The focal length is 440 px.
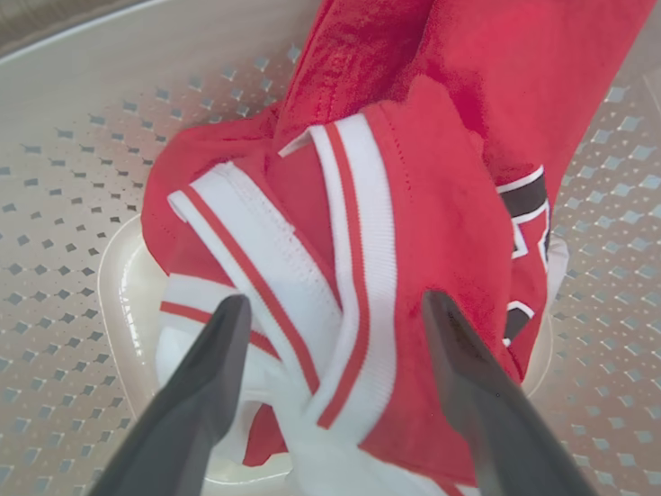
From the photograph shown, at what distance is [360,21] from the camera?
12.4cm

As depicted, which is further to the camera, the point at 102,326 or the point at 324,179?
the point at 102,326

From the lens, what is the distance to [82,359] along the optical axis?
197 mm

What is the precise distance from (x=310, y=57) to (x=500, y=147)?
0.064 m

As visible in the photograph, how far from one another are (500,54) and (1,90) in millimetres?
139

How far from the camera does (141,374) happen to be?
0.221 m

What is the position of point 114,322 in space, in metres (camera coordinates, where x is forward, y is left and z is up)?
(0.217, 0.107, -0.037)

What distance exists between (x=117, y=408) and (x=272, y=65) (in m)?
0.173

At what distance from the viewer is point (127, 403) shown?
0.215 metres

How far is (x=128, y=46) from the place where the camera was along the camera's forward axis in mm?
121

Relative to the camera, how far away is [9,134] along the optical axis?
0.133 m

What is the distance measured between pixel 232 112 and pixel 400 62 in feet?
0.219

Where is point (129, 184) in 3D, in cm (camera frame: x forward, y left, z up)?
(19.2, 8.7, 2.8)

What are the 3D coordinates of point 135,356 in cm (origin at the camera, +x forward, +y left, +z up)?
(22.1, 9.8, -5.5)

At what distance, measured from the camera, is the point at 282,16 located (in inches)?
5.11

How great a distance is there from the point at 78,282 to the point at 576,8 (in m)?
0.216

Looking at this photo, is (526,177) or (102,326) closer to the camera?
(526,177)

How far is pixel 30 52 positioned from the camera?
10.9cm

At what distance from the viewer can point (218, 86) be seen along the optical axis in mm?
151

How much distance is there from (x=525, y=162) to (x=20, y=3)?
0.145m
